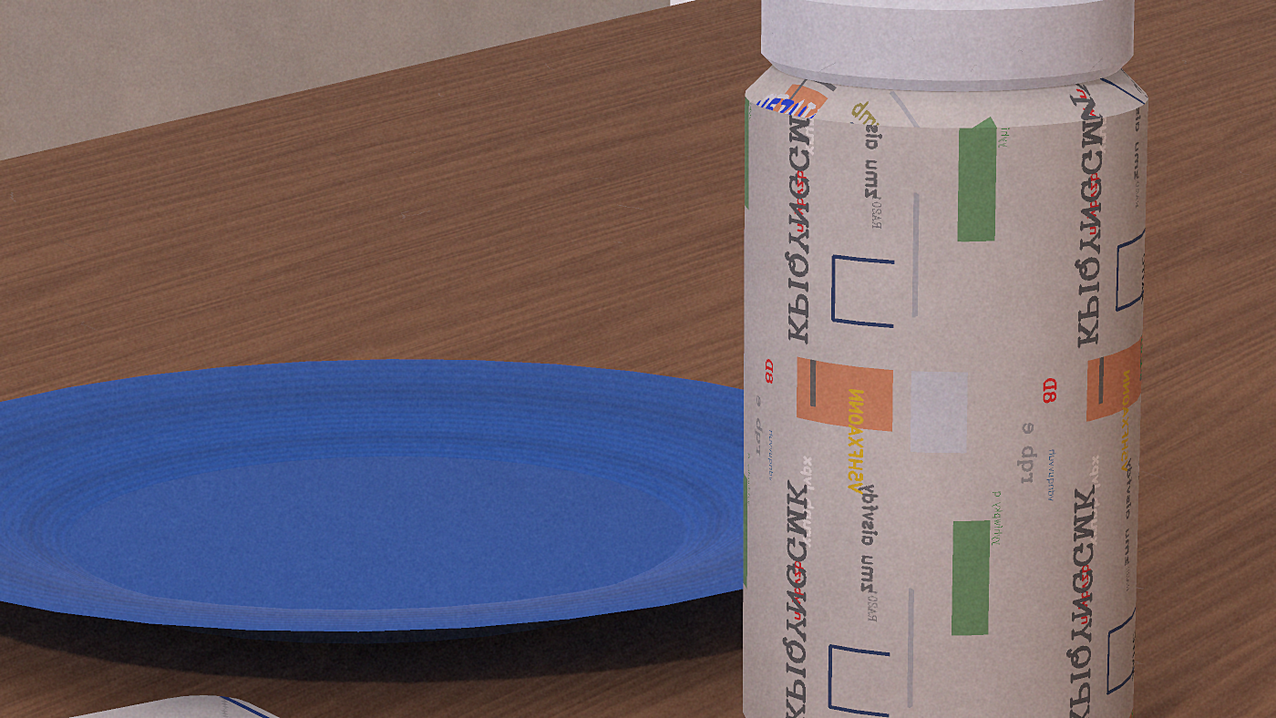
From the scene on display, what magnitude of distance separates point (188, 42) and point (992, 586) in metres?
0.896

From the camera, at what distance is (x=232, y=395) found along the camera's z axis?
35.16 inches

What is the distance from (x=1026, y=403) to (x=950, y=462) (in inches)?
0.60

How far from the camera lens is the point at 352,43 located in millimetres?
1611

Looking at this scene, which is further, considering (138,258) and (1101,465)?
(138,258)

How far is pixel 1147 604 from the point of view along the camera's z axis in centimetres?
78.8

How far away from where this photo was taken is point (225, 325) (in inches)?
40.54

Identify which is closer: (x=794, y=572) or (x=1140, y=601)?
(x=794, y=572)

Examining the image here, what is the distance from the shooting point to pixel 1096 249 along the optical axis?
2.176ft

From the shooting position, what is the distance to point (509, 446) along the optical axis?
0.875 m

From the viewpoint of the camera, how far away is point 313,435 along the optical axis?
2.887ft

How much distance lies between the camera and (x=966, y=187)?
25.67 inches

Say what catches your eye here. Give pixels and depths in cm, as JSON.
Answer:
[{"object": "plate", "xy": [372, 497], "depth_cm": 84.1}]

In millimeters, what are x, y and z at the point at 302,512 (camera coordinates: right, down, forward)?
(-66, 30, 830)

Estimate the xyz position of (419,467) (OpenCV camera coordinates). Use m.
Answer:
(-0.045, 0.022, 0.865)

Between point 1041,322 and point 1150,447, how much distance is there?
25.3cm

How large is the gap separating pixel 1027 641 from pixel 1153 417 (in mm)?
270
